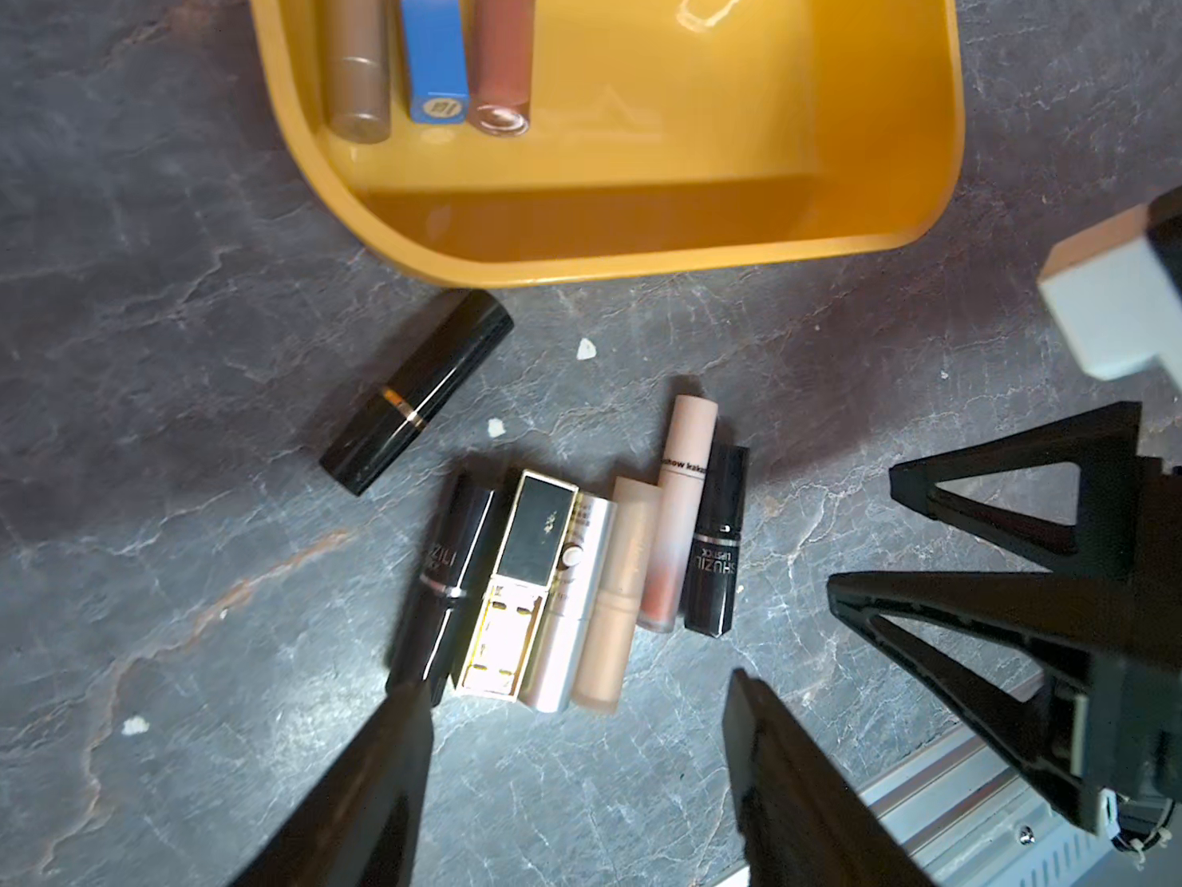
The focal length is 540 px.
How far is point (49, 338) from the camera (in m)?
0.162
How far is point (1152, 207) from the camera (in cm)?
12.0
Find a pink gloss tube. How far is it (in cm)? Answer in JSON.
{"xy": [684, 501], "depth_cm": 22.4}
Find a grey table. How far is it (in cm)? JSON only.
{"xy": [67, 261], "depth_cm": 16.4}
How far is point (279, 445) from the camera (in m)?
0.185
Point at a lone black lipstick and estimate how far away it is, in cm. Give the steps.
Pixel: (419, 388)
Endpoints: (334, 480), (500, 301)
Span in the image = √((500 - 334)² + (480 - 301)²) = 244 px
Real span ≈ 7.9 cm
Distance from the camera = focal length × real span / span in the image = 540 × 7.9 / 244 = 17.5 cm
